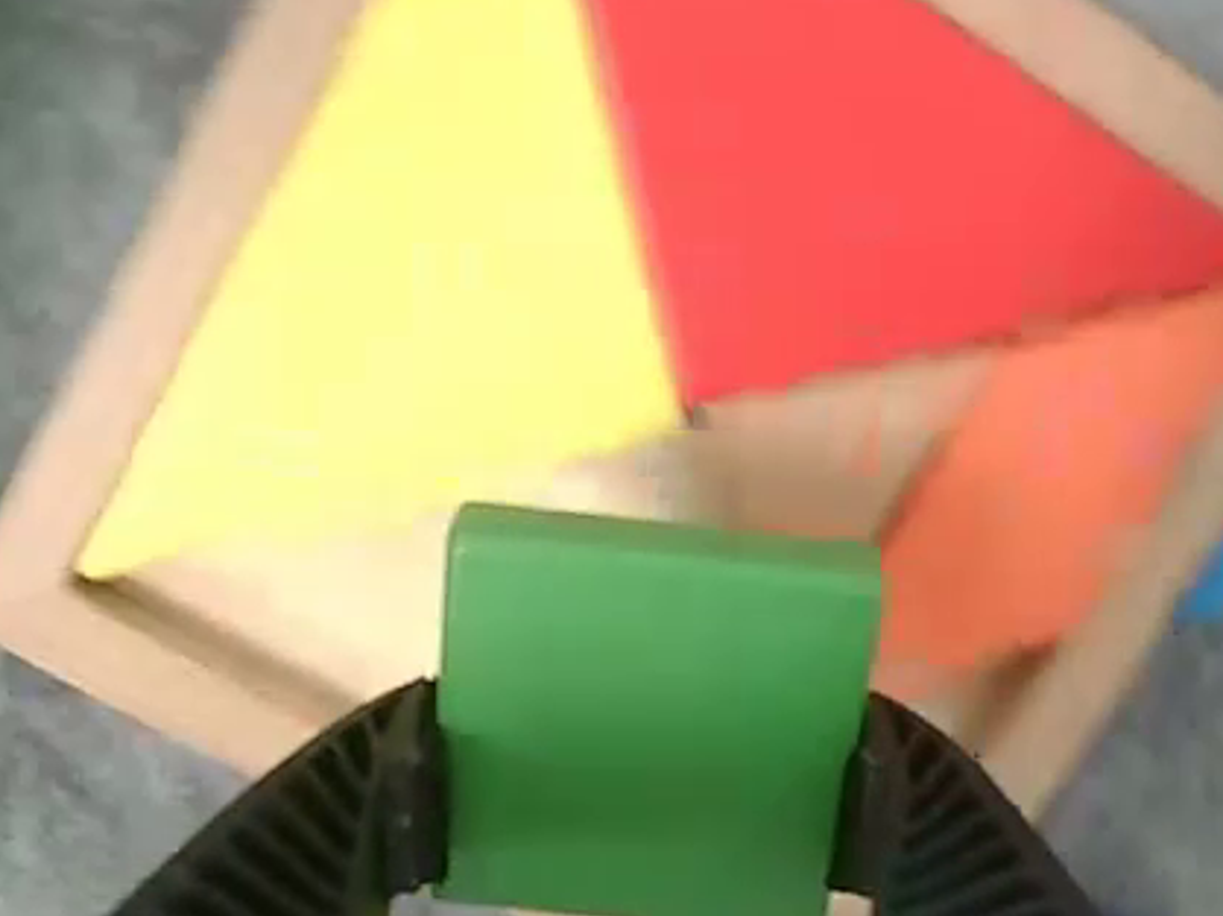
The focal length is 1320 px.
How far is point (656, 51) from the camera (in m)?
0.14
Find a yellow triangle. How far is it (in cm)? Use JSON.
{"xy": [428, 326], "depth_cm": 14.7}
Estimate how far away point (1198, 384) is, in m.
0.15
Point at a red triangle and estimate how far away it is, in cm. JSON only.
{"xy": [870, 194], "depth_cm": 14.6}
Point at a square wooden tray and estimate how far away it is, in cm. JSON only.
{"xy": [212, 648], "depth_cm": 15.5}
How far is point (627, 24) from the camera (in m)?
0.14
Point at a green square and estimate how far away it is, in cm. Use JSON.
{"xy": [653, 683], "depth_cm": 11.8}
